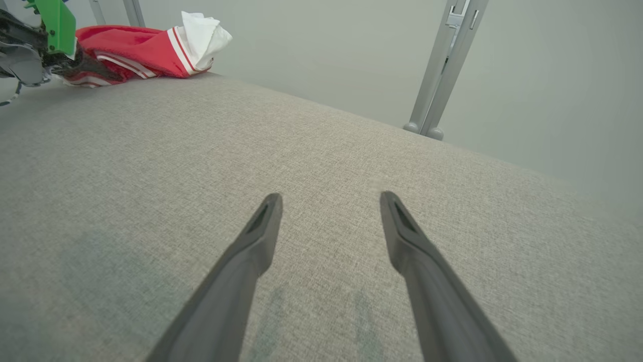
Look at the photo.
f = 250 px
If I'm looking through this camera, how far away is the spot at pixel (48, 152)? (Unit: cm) 23.2 centimeters
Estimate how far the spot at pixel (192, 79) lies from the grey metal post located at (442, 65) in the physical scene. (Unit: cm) 47.1 centimeters
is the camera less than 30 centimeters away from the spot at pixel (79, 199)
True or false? true
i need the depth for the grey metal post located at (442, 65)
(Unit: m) 0.487 meters
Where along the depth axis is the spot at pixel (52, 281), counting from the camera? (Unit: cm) 14.3 centimeters
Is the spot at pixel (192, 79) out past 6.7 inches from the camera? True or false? true
